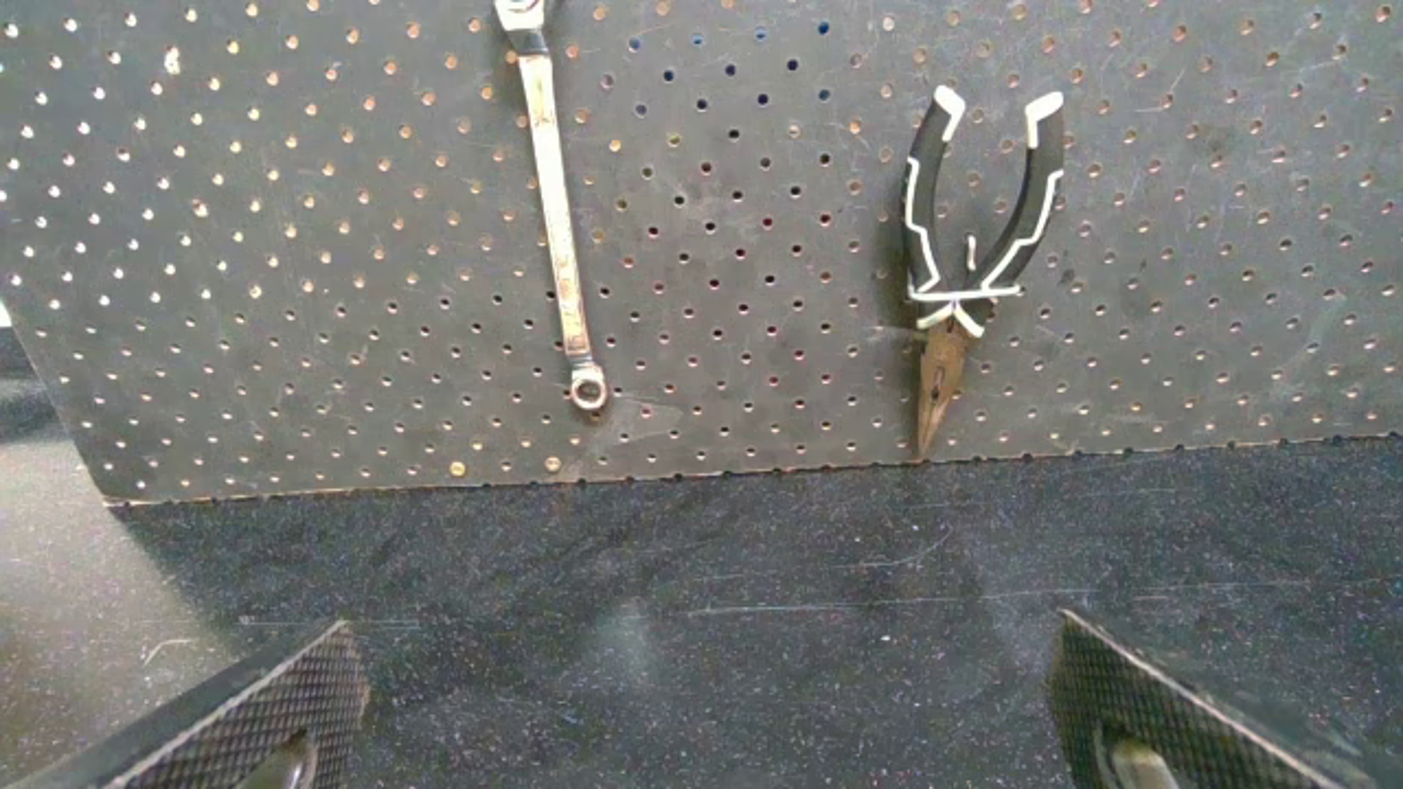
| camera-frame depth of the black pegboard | 13.2 inches. |
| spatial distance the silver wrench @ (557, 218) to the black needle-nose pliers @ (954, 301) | 7.0 inches. |
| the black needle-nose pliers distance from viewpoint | 12.1 inches. |
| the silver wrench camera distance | 12.6 inches. |
